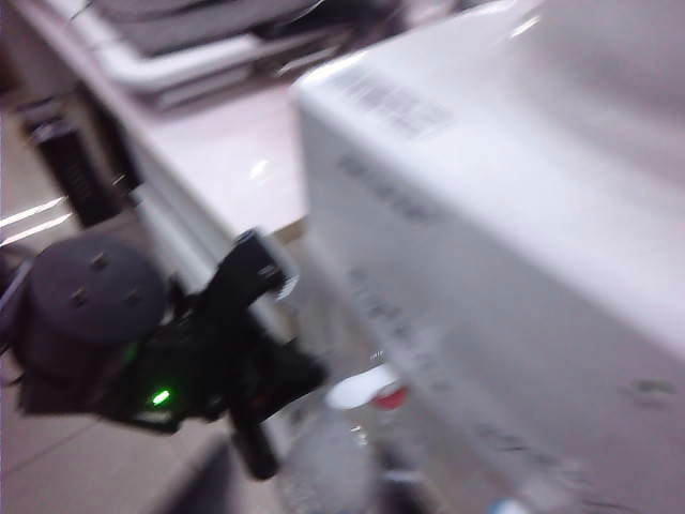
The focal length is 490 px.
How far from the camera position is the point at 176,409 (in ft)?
0.950

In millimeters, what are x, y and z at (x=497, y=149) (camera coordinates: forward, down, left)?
(206, -45, -63)

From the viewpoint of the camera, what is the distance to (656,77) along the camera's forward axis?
186 mm

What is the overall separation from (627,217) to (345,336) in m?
0.230

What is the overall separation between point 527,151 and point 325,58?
0.553 metres

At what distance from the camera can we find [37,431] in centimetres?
109.8

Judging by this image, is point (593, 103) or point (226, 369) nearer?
point (593, 103)

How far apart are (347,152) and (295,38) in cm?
48.4

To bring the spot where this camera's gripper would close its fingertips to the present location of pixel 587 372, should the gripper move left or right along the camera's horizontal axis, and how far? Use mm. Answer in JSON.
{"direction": "right", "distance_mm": 94}

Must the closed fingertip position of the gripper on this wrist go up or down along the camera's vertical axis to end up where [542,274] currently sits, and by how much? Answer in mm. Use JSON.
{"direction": "up", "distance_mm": 30}

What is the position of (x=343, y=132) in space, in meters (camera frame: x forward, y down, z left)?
(0.235, -0.059, 0.003)

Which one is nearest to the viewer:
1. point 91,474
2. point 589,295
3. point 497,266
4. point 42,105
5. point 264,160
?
point 589,295

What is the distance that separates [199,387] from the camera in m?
0.295

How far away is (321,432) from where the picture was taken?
32.3 centimetres

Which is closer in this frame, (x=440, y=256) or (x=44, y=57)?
(x=440, y=256)

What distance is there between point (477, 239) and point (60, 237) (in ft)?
5.462

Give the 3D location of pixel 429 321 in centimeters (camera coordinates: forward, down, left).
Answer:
(24.6, 3.3, -4.1)

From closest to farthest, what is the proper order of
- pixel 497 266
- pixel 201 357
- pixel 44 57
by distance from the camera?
pixel 497 266, pixel 201 357, pixel 44 57

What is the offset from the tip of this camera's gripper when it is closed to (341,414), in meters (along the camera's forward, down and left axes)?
(0.211, 0.063, -0.005)

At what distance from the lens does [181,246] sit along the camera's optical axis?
28.78 inches

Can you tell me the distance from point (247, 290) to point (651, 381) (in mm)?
209

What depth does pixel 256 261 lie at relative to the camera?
0.299 m

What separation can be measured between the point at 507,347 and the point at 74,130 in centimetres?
150.1

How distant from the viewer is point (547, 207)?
181 millimetres

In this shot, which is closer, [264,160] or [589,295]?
[589,295]

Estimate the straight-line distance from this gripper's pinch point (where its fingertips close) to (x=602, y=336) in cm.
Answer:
11.6

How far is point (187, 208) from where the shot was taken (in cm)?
60.1
